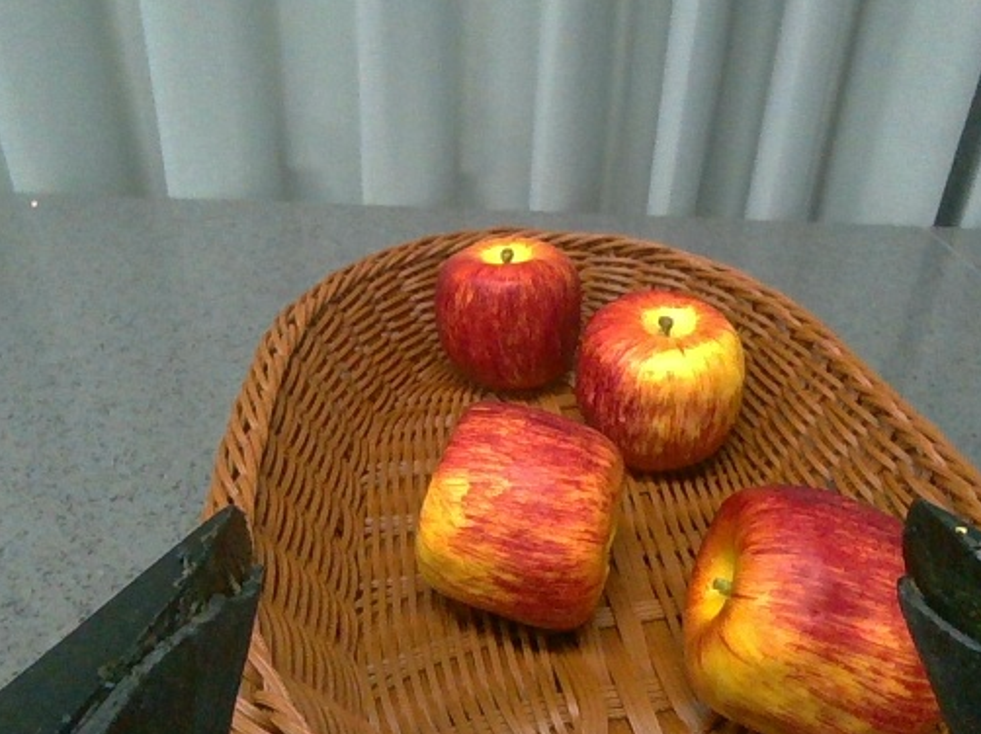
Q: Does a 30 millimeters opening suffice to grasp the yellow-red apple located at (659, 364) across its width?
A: no
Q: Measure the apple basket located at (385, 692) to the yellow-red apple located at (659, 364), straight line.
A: 152 millimeters
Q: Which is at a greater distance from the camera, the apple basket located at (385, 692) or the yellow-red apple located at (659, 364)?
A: the yellow-red apple
